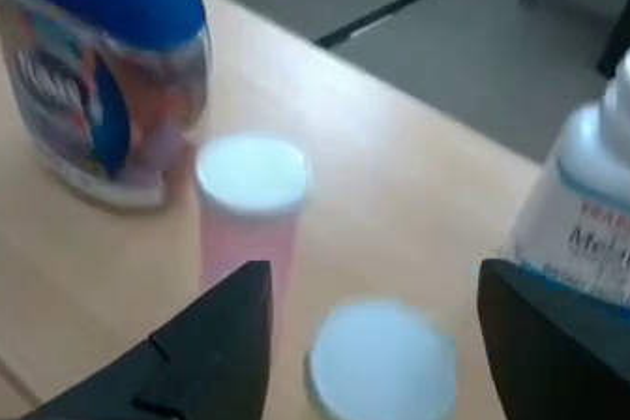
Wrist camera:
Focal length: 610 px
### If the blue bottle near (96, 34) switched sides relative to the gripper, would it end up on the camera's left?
no

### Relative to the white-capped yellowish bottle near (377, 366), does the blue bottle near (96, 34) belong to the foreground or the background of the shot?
the background

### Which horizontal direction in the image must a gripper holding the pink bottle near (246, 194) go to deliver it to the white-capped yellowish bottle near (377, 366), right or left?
right

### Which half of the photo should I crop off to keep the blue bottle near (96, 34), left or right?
right

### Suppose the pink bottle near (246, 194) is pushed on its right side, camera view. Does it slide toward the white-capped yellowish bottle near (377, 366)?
no

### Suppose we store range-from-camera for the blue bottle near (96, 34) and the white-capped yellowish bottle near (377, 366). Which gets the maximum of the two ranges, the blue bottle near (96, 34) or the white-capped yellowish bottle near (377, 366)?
the blue bottle

